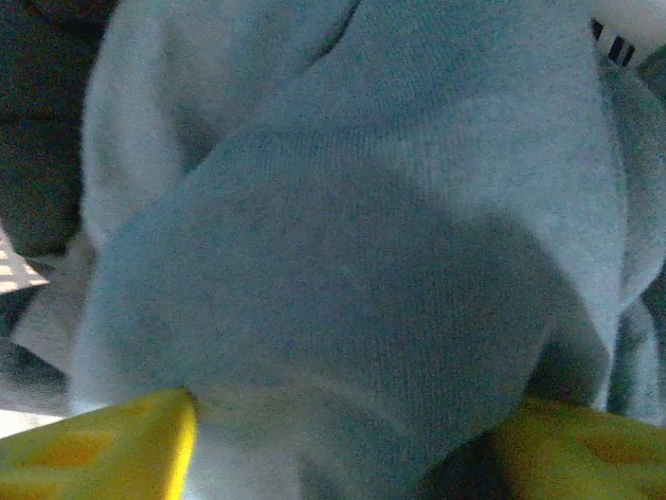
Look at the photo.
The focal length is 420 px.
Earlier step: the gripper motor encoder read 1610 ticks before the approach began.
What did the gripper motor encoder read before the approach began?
It read 1610 ticks.
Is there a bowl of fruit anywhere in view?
No, none in view.
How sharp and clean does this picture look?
Grainy and a bit blurry
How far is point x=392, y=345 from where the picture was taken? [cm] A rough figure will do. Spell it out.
seven centimetres
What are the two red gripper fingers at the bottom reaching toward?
The gripper fingers are yellow, not red, and they are reaching toward a piece of fabric.
